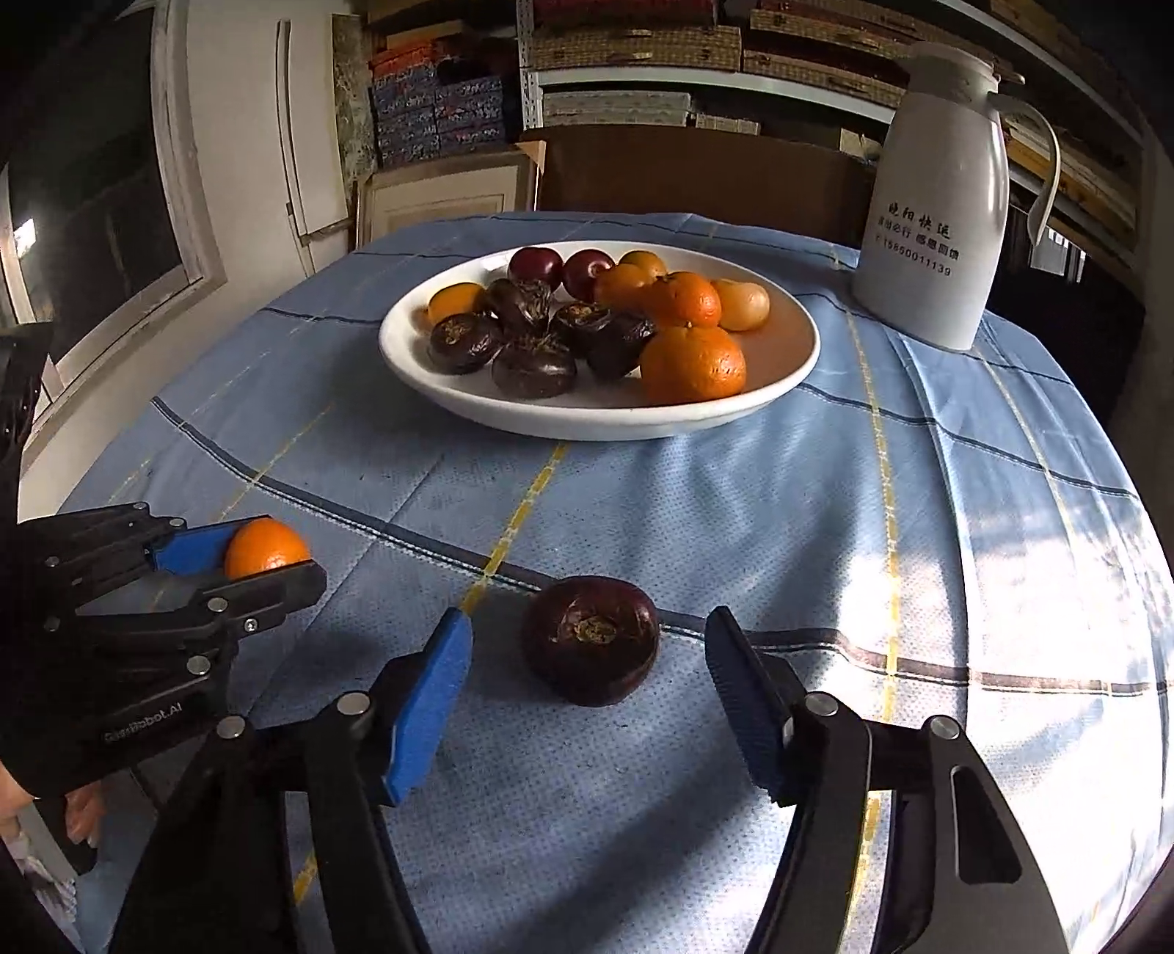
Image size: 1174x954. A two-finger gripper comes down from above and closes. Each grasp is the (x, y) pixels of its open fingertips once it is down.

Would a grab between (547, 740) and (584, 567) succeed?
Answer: Yes

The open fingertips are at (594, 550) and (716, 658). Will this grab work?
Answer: No

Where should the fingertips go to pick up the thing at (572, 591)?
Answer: [[491, 655], [690, 641]]

